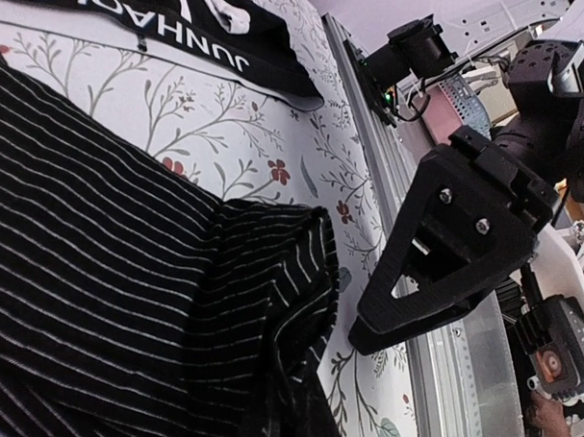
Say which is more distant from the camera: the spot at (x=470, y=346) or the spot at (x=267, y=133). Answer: spot at (x=470, y=346)
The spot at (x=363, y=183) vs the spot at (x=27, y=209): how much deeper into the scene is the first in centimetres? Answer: 20.2
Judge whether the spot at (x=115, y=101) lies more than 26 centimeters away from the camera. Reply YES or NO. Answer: NO.
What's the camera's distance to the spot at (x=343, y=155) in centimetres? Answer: 27.2
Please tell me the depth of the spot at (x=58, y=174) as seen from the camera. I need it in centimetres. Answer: 8.6
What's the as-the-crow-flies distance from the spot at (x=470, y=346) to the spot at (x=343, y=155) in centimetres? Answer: 27.8
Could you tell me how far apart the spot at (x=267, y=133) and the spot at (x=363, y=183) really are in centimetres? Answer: 11.2
